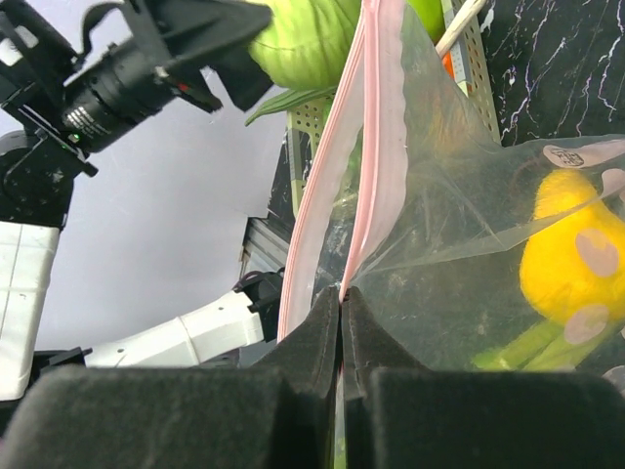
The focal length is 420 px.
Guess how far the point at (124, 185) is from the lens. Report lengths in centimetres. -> About 73.8 centimetres.
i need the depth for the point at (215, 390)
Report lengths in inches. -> About 1.3 inches.
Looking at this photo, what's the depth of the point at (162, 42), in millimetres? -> About 315 millimetres.
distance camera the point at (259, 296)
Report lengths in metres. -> About 0.555 metres.
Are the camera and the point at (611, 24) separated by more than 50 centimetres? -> Nope.
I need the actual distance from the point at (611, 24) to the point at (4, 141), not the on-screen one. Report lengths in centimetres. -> About 53.3 centimetres.
